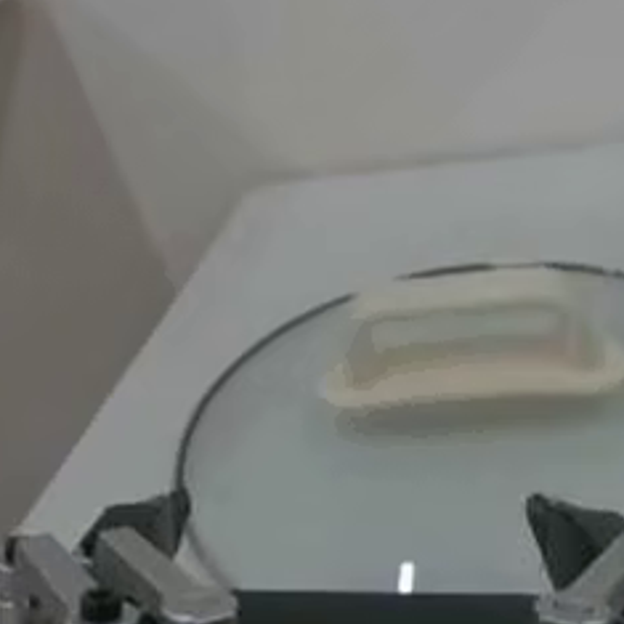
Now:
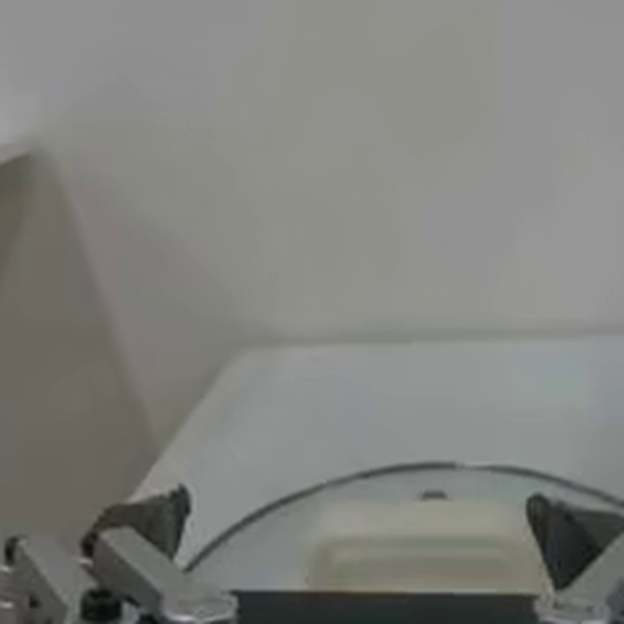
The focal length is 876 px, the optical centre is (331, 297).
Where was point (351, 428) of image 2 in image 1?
[376, 244]
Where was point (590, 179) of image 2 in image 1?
out of view
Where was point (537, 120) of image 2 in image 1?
out of view
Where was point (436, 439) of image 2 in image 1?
[465, 246]
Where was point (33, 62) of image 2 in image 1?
out of view
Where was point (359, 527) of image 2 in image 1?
[402, 299]
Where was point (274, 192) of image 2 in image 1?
[280, 16]
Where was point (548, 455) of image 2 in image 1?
[580, 250]
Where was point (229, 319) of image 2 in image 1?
[241, 158]
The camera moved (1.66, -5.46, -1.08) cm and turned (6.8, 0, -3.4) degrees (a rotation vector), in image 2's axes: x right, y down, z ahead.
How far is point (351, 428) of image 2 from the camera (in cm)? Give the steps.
In image 1: (376, 244)
Lens distortion: small
Without the rotation = (376, 244) rotated by (-6.8, 0, 3.4) degrees = (376, 351)
Disparity in y = 351 - 428 = -77 px
Pixels from centre = 351 - 297 = 54 px
Depth = (focal length * move down - pixels from centre * move ahead) / disparity = (876 * (-5.46) - 54 * (-1.08)) / (-77) = (-4782.96 - (-58.32)) / (-77) = -4724.64 / (-77) = 61.4 cm
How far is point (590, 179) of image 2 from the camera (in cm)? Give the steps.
In image 1: out of view, so can't triangulate
Estimated depth: about 66.2 cm
